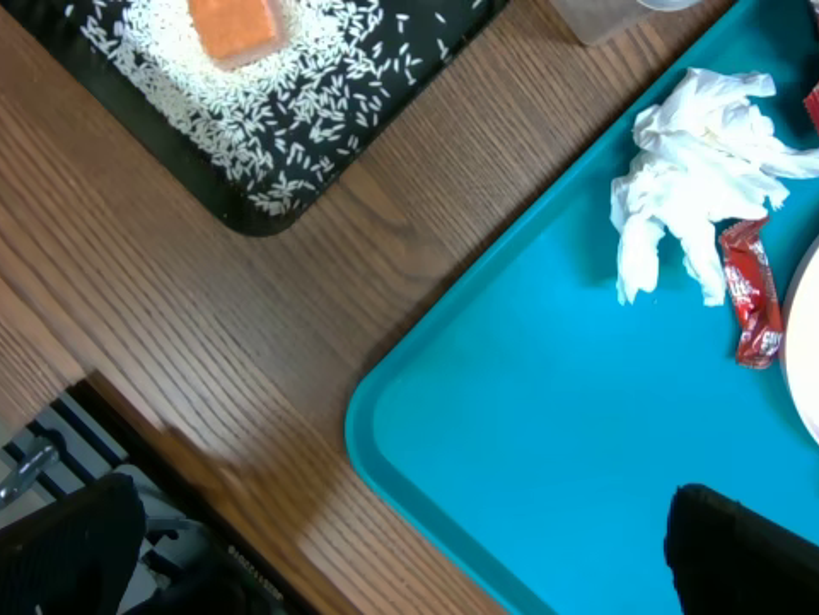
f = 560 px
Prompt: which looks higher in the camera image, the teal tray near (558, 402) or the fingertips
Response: The teal tray near (558, 402)

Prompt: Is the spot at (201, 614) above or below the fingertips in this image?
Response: Below

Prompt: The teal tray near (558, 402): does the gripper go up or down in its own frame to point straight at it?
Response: Down

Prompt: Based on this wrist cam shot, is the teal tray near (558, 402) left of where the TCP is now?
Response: No

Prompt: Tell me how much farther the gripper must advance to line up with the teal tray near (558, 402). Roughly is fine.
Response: 19 centimetres

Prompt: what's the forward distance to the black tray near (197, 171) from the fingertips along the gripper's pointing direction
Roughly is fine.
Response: 23 centimetres

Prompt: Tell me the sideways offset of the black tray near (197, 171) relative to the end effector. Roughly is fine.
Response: 11 centimetres left

